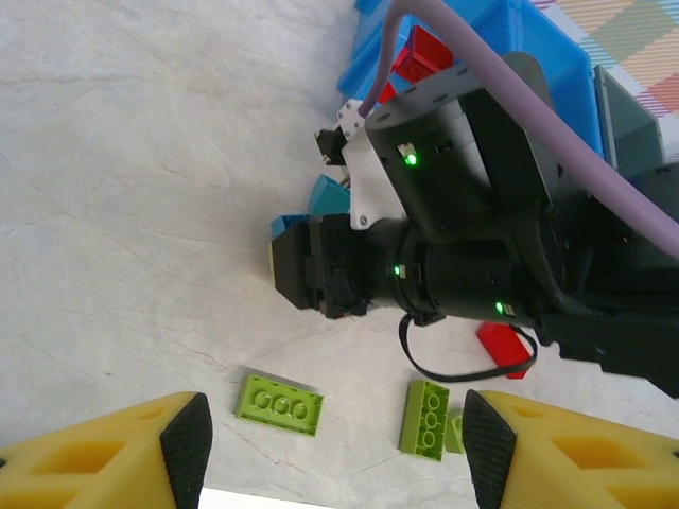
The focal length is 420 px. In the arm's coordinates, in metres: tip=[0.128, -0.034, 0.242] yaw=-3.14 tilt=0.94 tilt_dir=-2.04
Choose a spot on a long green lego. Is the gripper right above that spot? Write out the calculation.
Long green lego: pixel (272, 403)
Spot straight below the gripper: (152, 410)
Gap right in the picture ≈ 0.081 m
Gap up in the picture ≈ 0.005 m
Picture right, in the arm's axes = (cos(yaw), sin(yaw)) = (cos(-3.14), sin(-3.14)) = (-1.000, -0.002)
Picture up, in the arm's axes = (-sin(yaw), cos(yaw)) = (0.002, -1.000)
Move = gap right · picture right + gap up · picture up = 0.081 · (-1.000, -0.002) + 0.005 · (0.002, -1.000) = (-0.081, -0.005) m
New position = tip + move = (0.128, -0.034) + (-0.081, -0.005) = (0.047, -0.039) m
Distance to move = √((-0.081)² + (-0.005)²) = 0.081 m
Lined up (within 0.02 m)? 0.081 ≥ 0.02, so no
